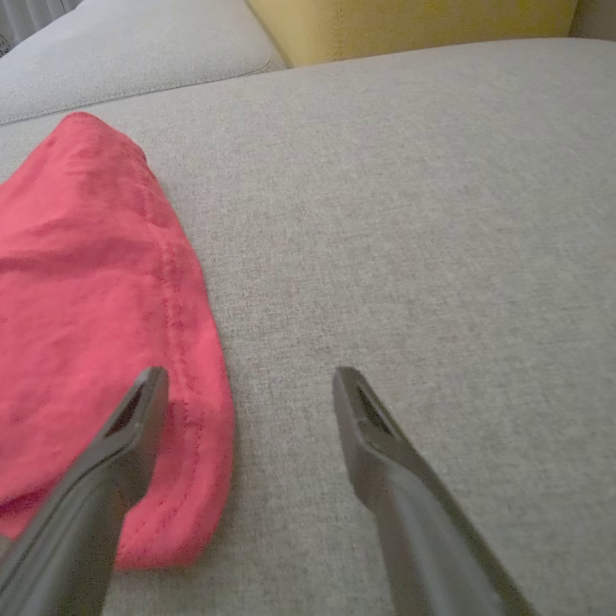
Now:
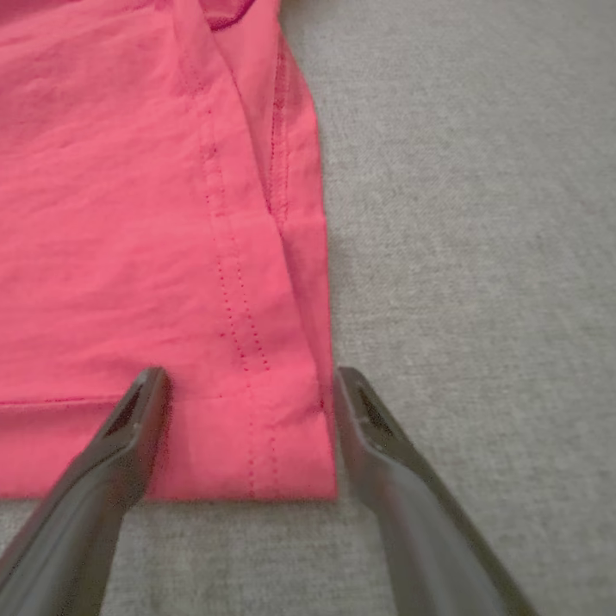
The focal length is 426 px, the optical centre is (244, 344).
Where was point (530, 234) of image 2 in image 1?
[460, 186]
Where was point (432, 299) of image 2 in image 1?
[392, 223]
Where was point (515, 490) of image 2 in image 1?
[449, 312]
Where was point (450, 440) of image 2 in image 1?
[404, 290]
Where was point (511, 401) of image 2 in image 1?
[446, 268]
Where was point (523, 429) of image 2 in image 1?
[454, 282]
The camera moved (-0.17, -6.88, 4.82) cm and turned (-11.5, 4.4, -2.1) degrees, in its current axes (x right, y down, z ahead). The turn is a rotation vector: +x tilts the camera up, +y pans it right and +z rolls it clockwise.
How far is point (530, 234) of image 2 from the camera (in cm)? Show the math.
Match in image 1: (460, 186)
Lens distortion: small
Corrected for the turn = (460, 186) rotated by (11.5, -4.4, 2.1) degrees = (447, 96)
Parallax in y = 96 - 234 = -138 px
Pixels from centre = 96 - 344 = -248 px
Depth = (focal length * move down - pixels from centre * move ahead) / parallax = (426 * (-6.88) - (-248) * 4.82) / (-138) = (-2930.88 - (-1195.36)) / (-138) = -1735.52 / (-138) = 12.6 cm
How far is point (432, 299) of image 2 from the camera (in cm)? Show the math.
Match in image 1: (392, 223)
Lens distortion: small
Corrected for the turn = (392, 223) rotated by (11.5, -4.4, 2.1) degrees = (373, 134)
Parallax in y = 134 - 299 = -165 px
Pixels from centre = 134 - 344 = -210 px
Depth = (focal length * move down - pixels from centre * move ahead) / parallax = (426 * (-6.88) - (-210) * 4.82) / (-165) = (-2930.88 - (-1012.2)) / (-165) = -1918.68 / (-165) = 11.6 cm
